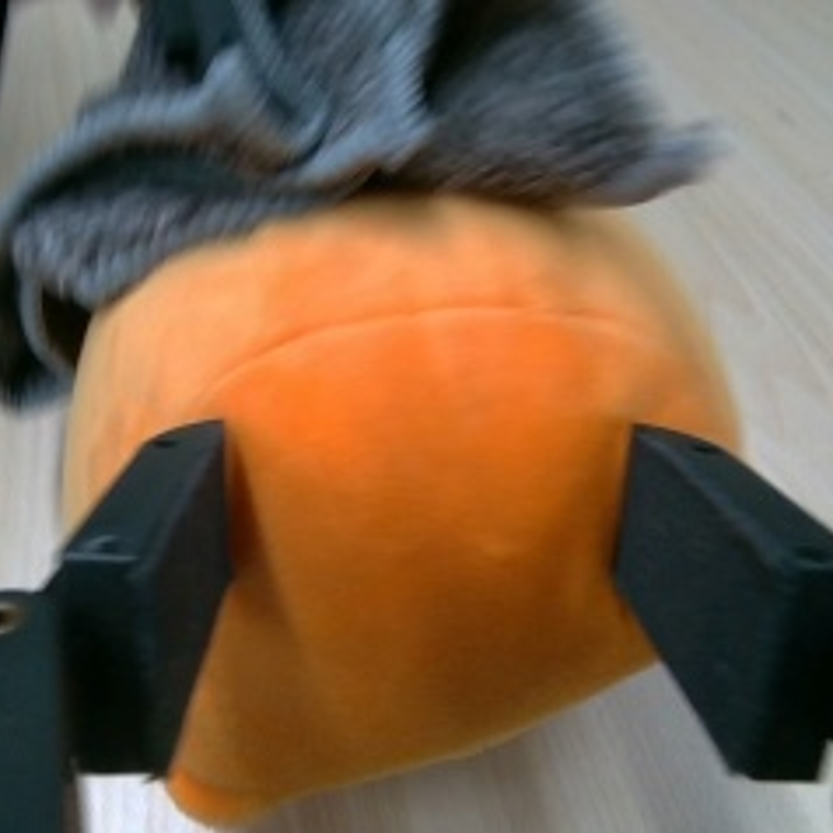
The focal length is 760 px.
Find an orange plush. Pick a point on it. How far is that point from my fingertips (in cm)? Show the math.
Where the fingertips would meet: at (410, 464), depth ≈ 11.2 cm
Orange plush: at (428, 344), depth ≈ 8.8 cm
Ahead = object depth - fingertip depth = 8.8 - 11.2 = -2.4 cm
Right of the fingertips ≈ 0.0 cm
Down from the fingertips ≈ -1.5 cm
Distance = √(ahead² + right² + down²) = √((-2.4)² + 0.0² + (-1.5)²) = 2.8 cm
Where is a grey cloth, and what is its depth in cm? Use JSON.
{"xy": [470, 96], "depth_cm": 9.8}
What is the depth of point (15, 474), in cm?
21.0
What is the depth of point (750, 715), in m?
0.070
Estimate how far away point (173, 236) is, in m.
0.106
